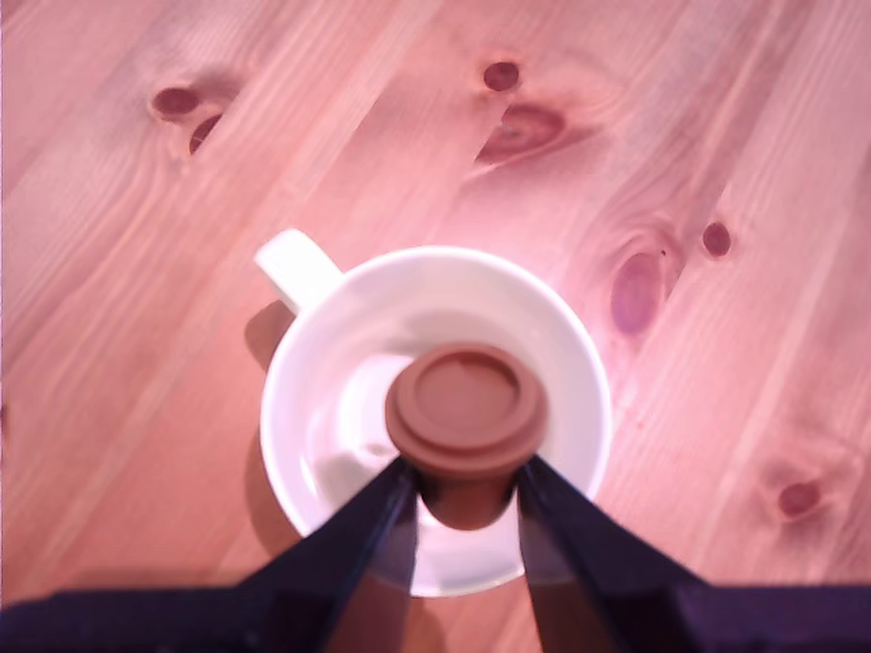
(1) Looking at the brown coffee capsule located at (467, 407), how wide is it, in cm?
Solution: 2.8 centimetres
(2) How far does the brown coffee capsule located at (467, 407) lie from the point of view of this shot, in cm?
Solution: 11.3 centimetres
